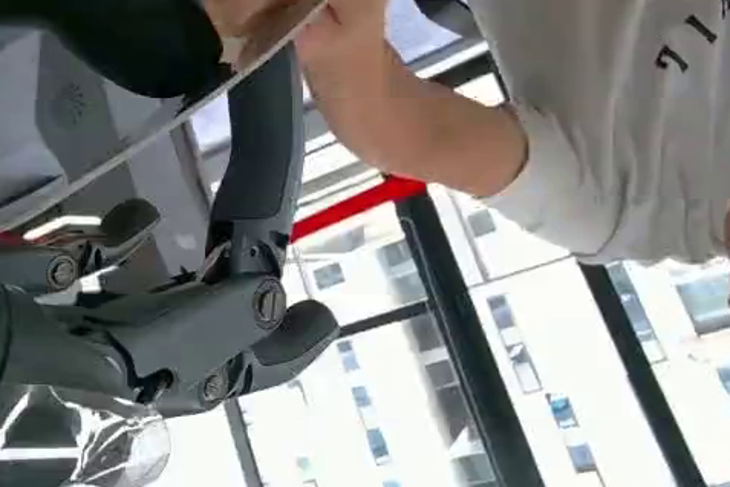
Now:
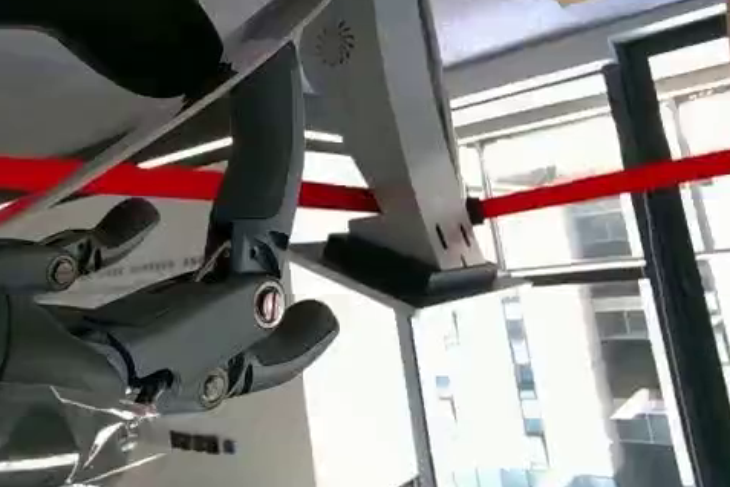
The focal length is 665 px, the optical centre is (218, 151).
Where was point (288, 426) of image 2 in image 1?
out of view
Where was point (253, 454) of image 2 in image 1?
out of view
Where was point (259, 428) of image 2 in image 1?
out of view
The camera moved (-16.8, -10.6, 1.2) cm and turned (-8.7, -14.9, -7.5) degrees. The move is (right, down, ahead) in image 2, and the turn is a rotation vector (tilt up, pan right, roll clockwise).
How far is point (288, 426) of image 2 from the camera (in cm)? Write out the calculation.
Same point in image 1: out of view, so can't triangulate
Depth ≈ 319.5 cm
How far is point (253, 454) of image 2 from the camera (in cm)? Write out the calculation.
Same point in image 1: out of view, so can't triangulate
Depth ≈ 331.9 cm
